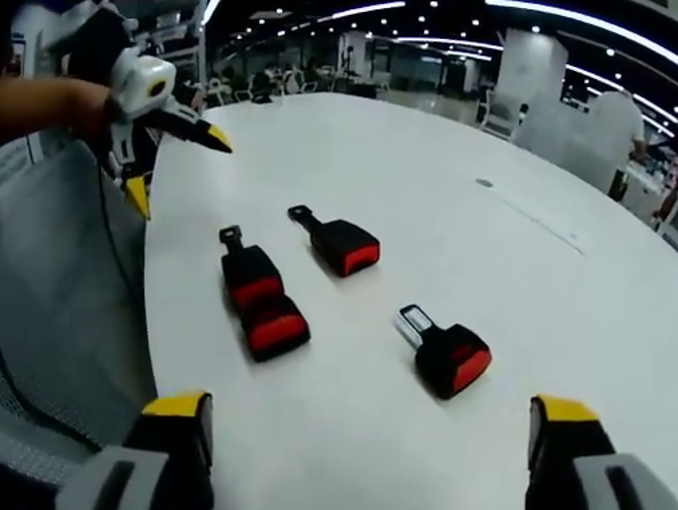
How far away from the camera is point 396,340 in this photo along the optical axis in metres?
0.230

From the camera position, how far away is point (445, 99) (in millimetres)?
4444

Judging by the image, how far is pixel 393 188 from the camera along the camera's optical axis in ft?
1.545

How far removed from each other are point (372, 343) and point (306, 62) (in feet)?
19.546

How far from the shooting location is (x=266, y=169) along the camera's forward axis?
52.7 cm

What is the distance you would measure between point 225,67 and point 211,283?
5.626 m

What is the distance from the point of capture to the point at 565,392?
0.574ft

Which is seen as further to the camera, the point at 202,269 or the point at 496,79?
the point at 496,79

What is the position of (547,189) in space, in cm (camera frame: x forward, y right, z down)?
(58.1, 54.0, -18.3)

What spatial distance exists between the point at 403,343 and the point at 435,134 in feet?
2.754

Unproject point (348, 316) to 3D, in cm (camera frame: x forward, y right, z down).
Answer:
(25.0, 0.8, 5.5)

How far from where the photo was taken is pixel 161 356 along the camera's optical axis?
20.2cm

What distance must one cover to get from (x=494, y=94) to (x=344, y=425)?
3307 mm

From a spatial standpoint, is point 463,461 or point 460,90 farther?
point 460,90

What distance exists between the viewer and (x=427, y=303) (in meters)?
0.265

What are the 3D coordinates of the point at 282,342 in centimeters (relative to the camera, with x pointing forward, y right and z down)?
(20.4, -4.3, 6.5)

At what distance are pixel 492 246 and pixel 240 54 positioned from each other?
5748 mm

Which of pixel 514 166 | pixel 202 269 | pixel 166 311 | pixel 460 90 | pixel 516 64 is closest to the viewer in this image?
pixel 166 311

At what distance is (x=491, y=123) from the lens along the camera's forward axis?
2236mm

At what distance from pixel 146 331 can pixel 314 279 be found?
0.634ft

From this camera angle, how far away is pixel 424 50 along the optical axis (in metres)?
4.420

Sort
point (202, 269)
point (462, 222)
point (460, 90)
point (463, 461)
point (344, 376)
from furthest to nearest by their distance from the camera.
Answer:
point (460, 90)
point (462, 222)
point (202, 269)
point (344, 376)
point (463, 461)

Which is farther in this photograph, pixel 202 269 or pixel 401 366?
pixel 202 269
